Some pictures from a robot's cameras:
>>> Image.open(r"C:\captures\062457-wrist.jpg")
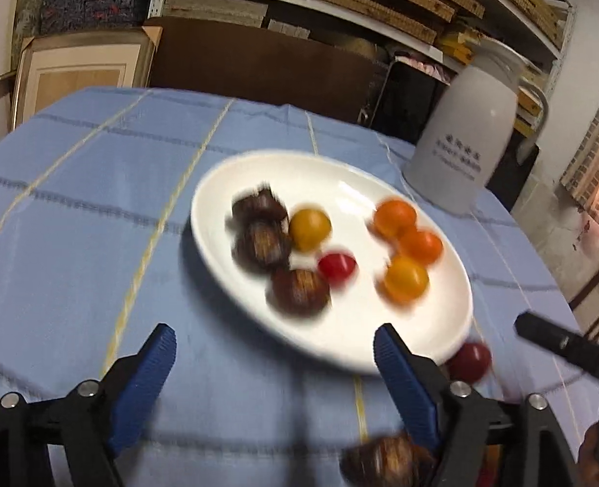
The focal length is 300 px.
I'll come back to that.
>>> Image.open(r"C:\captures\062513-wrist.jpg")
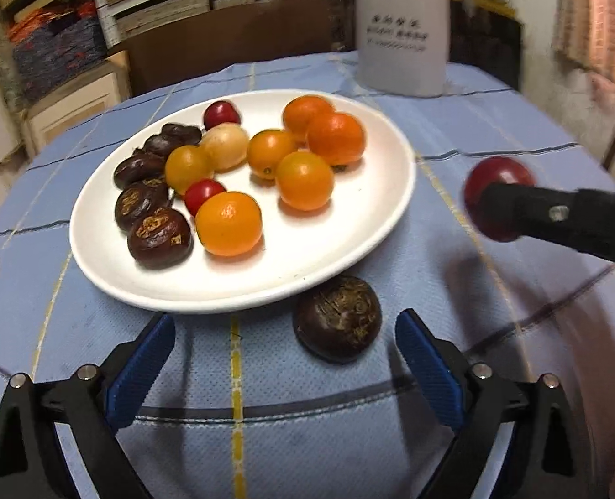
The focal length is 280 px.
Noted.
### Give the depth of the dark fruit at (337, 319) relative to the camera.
11.7 centimetres

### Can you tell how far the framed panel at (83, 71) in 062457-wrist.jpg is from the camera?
77.2 centimetres

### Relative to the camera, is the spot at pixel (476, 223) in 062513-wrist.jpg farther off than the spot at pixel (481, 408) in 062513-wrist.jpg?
yes

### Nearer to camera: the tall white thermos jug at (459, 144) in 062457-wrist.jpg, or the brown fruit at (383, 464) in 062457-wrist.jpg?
the brown fruit

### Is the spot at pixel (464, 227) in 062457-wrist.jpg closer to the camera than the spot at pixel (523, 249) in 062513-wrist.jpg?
no

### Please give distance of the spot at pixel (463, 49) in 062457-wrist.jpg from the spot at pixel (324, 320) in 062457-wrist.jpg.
132.1 centimetres

